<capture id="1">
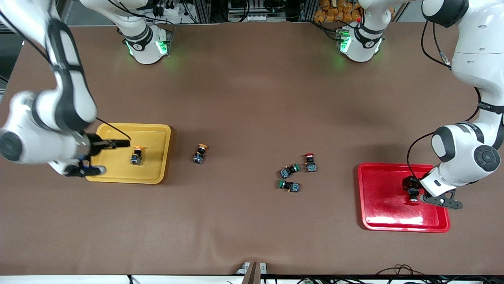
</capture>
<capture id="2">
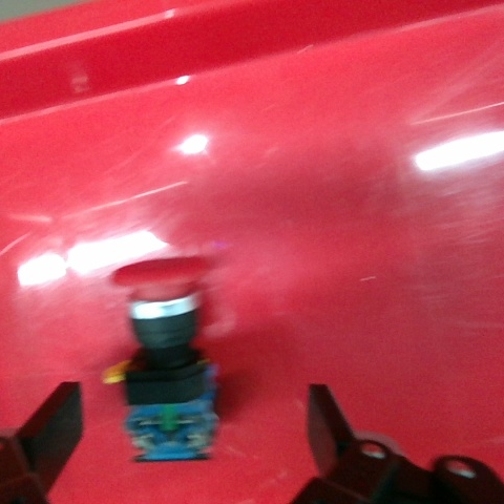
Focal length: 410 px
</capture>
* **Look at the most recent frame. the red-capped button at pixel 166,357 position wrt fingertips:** Left: 1.1 cm, up: 2.2 cm, back: 0.1 cm.
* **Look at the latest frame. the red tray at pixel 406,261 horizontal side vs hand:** Right.
